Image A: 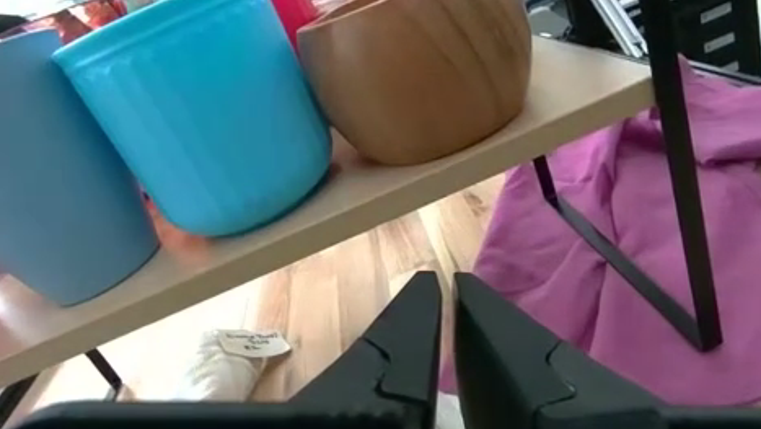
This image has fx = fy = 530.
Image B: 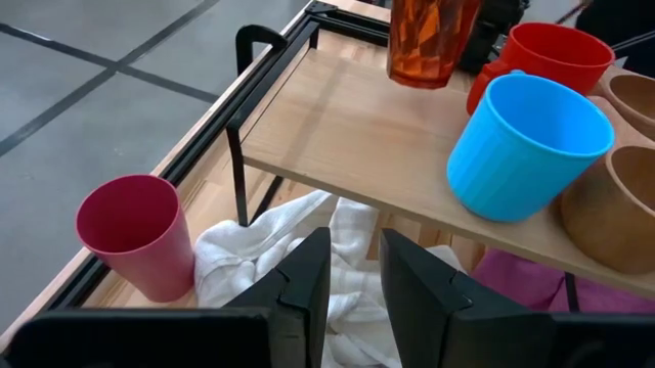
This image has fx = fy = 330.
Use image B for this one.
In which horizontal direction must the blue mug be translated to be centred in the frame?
left

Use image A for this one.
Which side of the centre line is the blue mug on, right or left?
left

